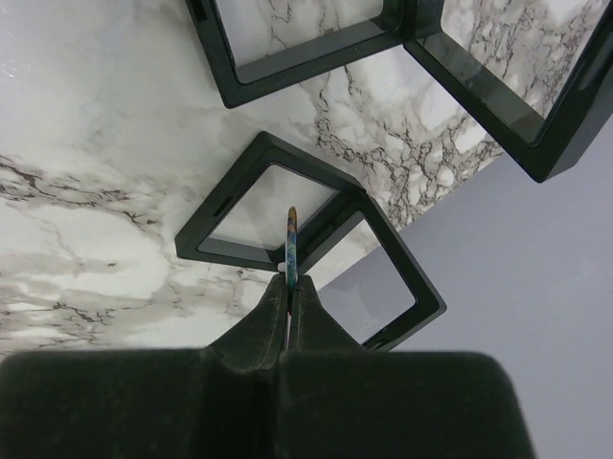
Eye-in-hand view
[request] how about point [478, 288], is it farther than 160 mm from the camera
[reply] yep
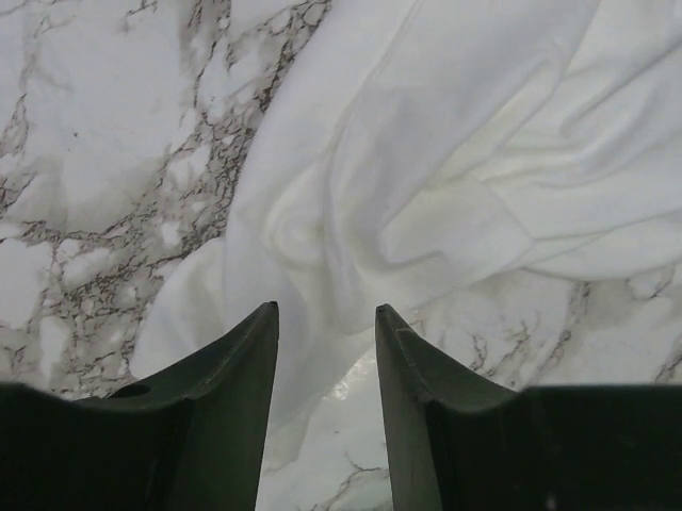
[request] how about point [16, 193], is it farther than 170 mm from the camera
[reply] yep
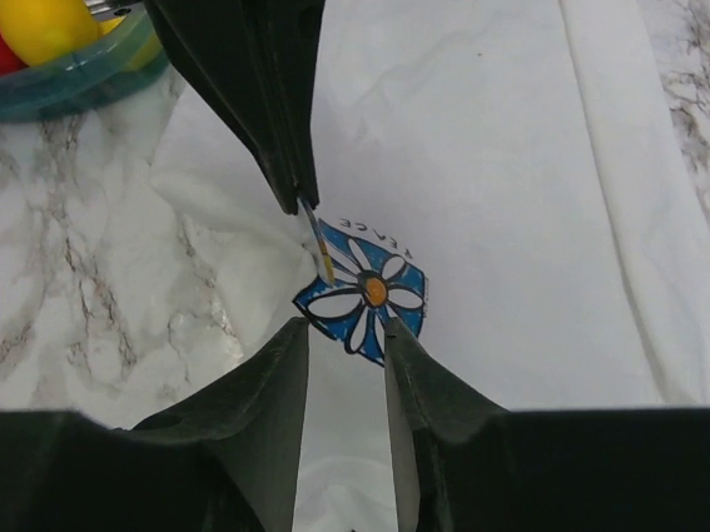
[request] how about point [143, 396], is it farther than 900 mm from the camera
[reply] nope
